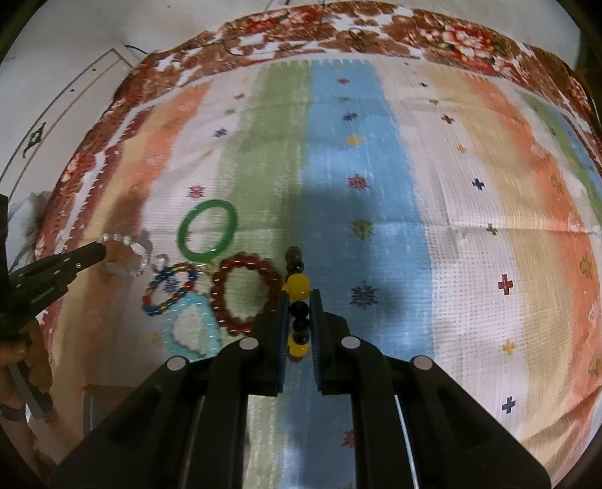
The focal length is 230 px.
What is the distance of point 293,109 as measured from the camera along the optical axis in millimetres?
307

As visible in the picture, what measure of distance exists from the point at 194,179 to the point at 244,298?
0.580ft

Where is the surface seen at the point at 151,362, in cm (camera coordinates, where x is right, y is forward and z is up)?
(-15.3, 18.1, -12.1)

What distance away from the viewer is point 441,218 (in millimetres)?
197

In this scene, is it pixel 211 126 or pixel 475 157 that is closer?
pixel 475 157

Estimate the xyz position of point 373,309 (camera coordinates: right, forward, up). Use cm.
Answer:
(5.9, 17.7, -5.2)

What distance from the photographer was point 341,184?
0.23 m

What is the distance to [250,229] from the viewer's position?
22.9 cm

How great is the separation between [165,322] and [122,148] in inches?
16.85

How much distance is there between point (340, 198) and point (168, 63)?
32.73 inches

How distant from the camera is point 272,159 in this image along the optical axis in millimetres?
266

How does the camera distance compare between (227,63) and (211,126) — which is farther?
(227,63)

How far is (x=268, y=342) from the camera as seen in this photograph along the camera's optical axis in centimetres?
7.7

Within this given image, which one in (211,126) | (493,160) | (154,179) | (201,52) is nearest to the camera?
(493,160)

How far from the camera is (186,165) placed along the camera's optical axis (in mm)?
293

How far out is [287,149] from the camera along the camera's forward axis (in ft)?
0.88

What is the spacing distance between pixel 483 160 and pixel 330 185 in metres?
0.21
